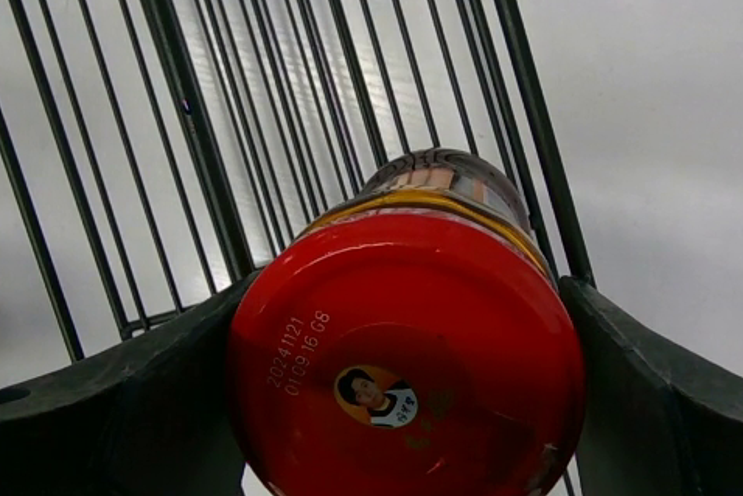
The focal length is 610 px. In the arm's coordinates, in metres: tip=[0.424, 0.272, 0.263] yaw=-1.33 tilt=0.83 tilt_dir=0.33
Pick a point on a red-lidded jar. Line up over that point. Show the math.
Red-lidded jar: at (404, 363)
Going straight down, the gripper lands at: (415, 287)
Offset right in the image ~ 0.003 m
Offset up in the image ~ -0.007 m
Image right, in the arm's axes = (cos(yaw), sin(yaw)) = (cos(-1.33), sin(-1.33)) = (0.238, -0.971)
Image up, in the arm's axes = (-sin(yaw), cos(yaw)) = (0.971, 0.238)
Move = offset right * image right + offset up * image up = 0.003 * (0.238, -0.971) + (-0.007) * (0.971, 0.238) = (-0.006, -0.005) m
Goal = tip + move = (0.424, 0.272) + (-0.006, -0.005) = (0.418, 0.267) m
Length of the move = sqrt((-0.006)**2 + (-0.005)**2) = 0.008 m
Already lined up (within 0.02 m)? 0.008 < 0.02, so yes
